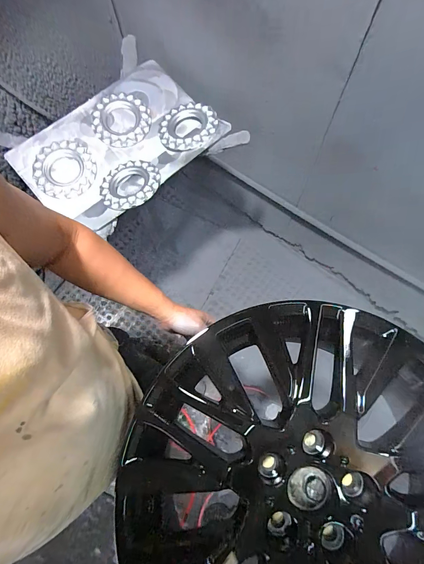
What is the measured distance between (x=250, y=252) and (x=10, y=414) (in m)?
1.366

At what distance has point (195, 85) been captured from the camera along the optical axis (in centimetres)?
115.1

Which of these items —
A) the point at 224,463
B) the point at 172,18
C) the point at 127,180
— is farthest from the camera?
the point at 172,18

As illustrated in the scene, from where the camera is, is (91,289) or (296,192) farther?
(296,192)

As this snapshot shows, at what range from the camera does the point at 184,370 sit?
0.405 metres

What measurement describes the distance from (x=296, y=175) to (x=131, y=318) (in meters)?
0.841

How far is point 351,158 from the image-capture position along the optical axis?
36.35 inches

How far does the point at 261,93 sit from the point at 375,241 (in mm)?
666

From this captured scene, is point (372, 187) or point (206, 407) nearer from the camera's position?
point (206, 407)

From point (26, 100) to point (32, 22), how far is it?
225mm

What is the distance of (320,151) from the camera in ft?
3.216

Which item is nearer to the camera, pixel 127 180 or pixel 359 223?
pixel 127 180

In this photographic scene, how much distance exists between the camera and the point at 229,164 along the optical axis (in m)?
1.253

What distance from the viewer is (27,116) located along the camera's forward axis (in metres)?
0.973

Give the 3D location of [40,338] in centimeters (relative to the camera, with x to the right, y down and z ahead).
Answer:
(-15.4, 5.1, 26.0)

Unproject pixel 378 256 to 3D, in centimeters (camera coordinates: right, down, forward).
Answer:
(64.0, -9.9, 112.7)

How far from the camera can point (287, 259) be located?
1.486 metres

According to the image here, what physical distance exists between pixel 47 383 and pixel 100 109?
2.800 feet

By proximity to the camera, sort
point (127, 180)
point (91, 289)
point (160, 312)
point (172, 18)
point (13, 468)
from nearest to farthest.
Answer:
point (13, 468) → point (91, 289) → point (160, 312) → point (127, 180) → point (172, 18)

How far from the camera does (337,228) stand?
1.148m

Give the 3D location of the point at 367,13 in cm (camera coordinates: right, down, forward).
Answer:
(31.0, -53.4, 59.1)

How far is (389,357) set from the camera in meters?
0.414

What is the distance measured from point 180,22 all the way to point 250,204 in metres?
0.739
